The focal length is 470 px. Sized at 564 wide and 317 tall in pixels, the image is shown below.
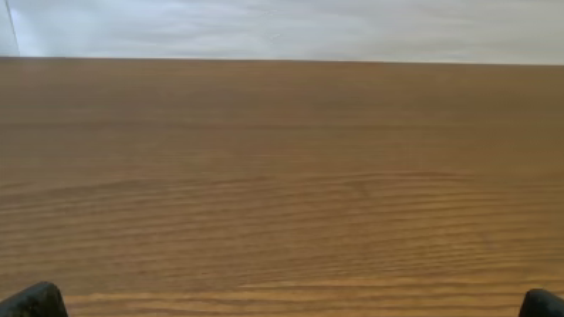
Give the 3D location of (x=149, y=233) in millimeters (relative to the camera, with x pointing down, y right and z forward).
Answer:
(56, -99, 348)

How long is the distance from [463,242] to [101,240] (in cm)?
27.4

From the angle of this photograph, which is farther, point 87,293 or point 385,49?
point 385,49

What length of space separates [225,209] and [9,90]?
31.5 centimetres

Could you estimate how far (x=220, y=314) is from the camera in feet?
0.956

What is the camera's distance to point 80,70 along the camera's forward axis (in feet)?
1.856

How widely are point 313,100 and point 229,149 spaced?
0.138 metres

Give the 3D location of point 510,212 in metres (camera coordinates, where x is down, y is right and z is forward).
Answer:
(0.046, 0.196, 0.390)

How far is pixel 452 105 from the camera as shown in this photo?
0.544m

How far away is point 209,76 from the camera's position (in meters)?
0.571

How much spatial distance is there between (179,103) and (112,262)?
0.767 feet

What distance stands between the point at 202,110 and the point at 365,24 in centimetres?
25.2

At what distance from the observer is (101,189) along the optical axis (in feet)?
1.266

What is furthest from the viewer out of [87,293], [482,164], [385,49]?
[385,49]

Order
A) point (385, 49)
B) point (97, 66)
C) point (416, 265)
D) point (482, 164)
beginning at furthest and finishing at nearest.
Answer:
point (385, 49) > point (97, 66) > point (482, 164) > point (416, 265)

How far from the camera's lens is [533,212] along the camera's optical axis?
1.279ft

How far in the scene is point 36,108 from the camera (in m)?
0.486

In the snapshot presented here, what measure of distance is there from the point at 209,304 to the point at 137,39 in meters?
0.405

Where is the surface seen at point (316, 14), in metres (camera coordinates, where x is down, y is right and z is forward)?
(-0.182, 0.044, 0.592)

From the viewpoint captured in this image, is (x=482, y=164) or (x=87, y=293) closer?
(x=87, y=293)

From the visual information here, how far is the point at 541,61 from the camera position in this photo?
2.155 feet

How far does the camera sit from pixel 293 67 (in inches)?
23.82

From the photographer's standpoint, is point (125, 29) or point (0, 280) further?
point (125, 29)
